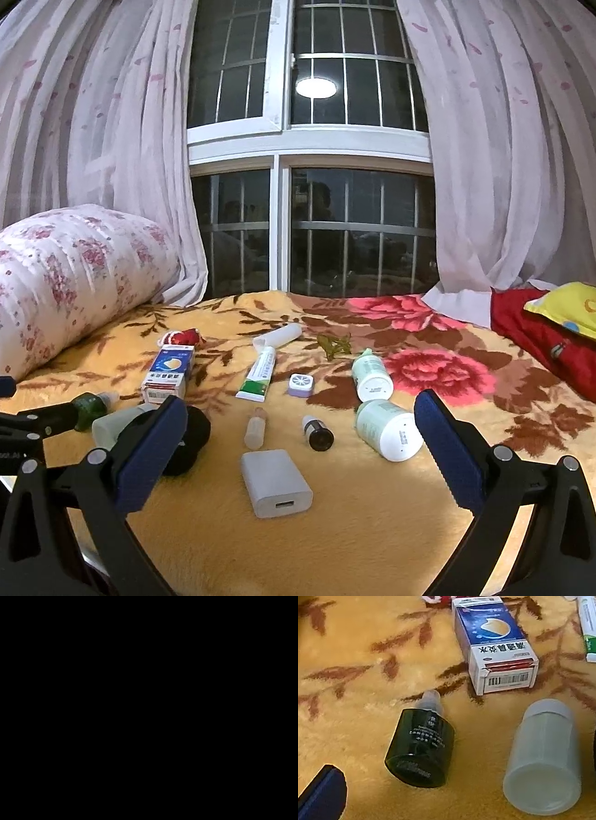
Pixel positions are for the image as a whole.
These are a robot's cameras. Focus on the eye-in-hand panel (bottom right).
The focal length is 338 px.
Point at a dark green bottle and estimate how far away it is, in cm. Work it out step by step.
Position in the image: (421, 742)
Opposite edges: (394, 732), (454, 746)
Size in pixels = √((454 − 394)² + (746 − 732)²) = 62 px
True size ≈ 3.6 cm
Distance = focal length × true size / size in pixels = 338 × 3.6 / 62 = 19.6 cm
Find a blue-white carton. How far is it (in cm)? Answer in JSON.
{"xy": [494, 650], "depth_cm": 27.5}
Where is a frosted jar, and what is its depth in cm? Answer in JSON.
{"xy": [543, 758], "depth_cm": 16.3}
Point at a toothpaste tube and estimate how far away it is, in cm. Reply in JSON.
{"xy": [595, 634], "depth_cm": 33.8}
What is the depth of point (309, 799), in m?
0.083
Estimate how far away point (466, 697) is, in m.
0.271
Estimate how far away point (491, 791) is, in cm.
19.0
